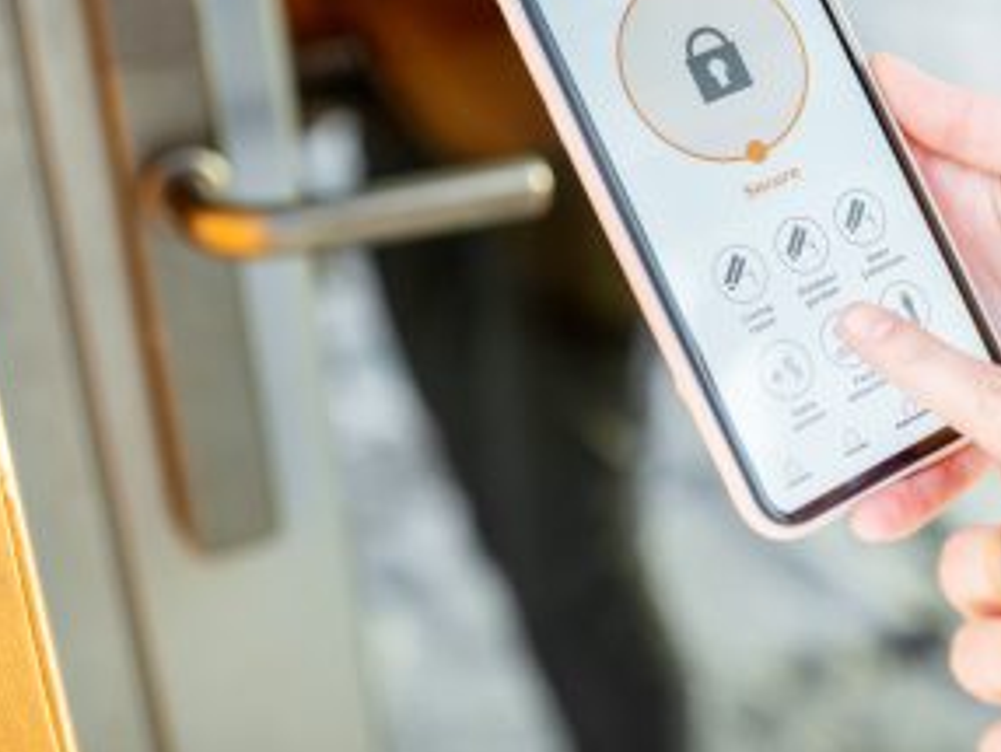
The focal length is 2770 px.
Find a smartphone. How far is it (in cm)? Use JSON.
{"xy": [733, 162], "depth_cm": 64.2}
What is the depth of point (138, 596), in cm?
84.2
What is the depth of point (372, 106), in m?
0.97
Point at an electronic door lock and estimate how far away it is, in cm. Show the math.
Position in the image: (344, 215)
Edges: (155, 211), (551, 201)
Size in pixels = √((551 - 155)² + (211 - 201)²) = 396 px
True size ≈ 11.4 cm
Distance from the camera = focal length · true size / size in pixels = 2770 · 11.4 / 396 = 79.7 cm
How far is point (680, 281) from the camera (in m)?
0.63
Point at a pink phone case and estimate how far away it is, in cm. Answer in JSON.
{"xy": [610, 204], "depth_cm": 62.7}
